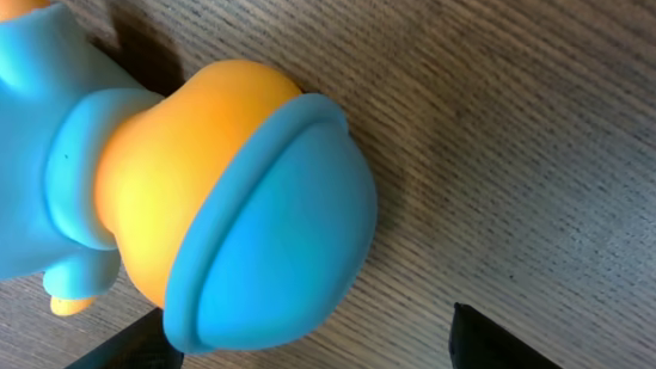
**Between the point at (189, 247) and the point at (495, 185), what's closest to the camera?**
The point at (189, 247).

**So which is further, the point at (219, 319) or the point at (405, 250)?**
The point at (405, 250).

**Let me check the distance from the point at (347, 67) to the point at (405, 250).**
0.054m.

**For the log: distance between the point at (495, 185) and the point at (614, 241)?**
0.038m.

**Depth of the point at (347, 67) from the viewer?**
0.094m.

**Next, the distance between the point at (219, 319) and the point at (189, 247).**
0.014m.

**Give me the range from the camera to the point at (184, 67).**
0.096m.

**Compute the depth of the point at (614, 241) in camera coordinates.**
0.107m.

